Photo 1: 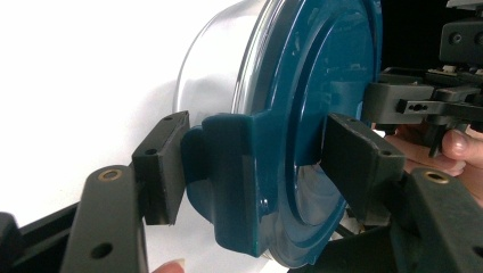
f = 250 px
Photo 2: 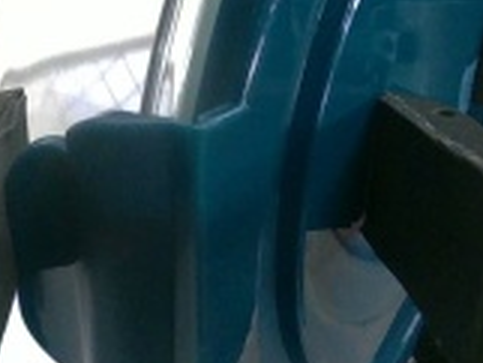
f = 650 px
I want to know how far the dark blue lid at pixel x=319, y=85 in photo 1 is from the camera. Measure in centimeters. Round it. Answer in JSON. {"value_cm": 11}
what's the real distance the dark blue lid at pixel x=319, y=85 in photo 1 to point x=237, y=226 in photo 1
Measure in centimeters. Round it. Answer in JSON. {"value_cm": 7}
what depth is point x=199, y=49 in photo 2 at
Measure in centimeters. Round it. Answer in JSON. {"value_cm": 9}
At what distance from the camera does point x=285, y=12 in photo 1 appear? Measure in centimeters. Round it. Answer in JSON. {"value_cm": 9}
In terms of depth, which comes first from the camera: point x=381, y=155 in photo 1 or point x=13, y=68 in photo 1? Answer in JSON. {"value": "point x=381, y=155 in photo 1"}
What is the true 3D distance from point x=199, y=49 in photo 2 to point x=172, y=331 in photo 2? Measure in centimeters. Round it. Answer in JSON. {"value_cm": 4}
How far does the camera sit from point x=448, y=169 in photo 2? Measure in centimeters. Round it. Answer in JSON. {"value_cm": 9}
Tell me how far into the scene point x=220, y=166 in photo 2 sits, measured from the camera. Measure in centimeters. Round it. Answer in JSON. {"value_cm": 8}
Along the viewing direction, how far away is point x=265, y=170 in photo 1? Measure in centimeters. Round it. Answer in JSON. {"value_cm": 9}
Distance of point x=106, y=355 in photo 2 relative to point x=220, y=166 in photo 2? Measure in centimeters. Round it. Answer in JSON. {"value_cm": 3}
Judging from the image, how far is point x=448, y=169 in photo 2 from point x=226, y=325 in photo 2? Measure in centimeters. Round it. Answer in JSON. {"value_cm": 4}
